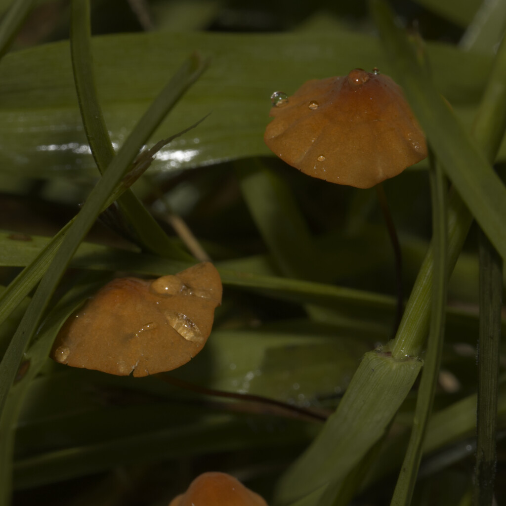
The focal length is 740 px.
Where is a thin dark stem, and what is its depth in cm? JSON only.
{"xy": [243, 398], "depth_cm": 6.3}
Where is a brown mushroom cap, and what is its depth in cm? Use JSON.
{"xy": [142, 322], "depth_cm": 5.0}
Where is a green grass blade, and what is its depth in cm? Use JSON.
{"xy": [487, 368], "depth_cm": 5.0}
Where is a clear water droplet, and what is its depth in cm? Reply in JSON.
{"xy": [184, 327], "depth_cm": 5.0}
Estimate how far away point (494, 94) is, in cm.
5.1
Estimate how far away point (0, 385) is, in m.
0.047
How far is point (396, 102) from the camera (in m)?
0.054
